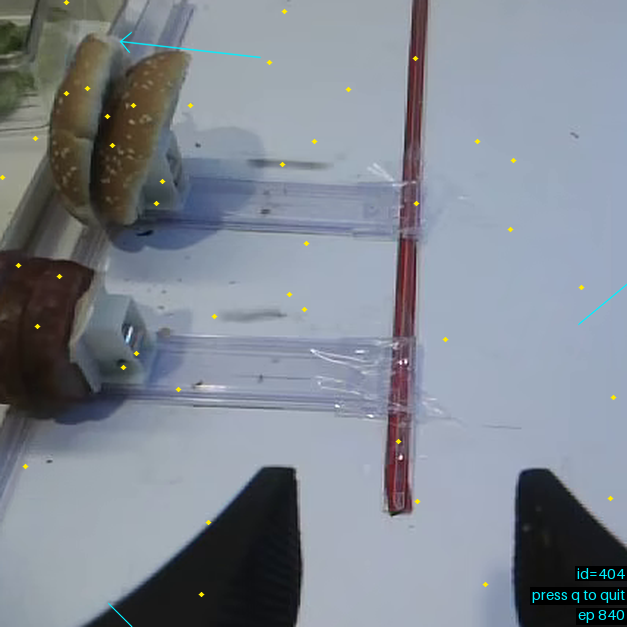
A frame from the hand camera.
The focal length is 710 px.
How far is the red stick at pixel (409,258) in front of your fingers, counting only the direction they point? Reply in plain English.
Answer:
Roughly 25.4 centimetres.
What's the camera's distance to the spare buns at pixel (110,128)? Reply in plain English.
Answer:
Around 32.7 centimetres.
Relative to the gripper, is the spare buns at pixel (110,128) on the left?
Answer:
yes
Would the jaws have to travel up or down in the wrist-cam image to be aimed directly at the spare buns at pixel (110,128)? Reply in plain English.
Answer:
Head up to aim at the spare buns at pixel (110,128).
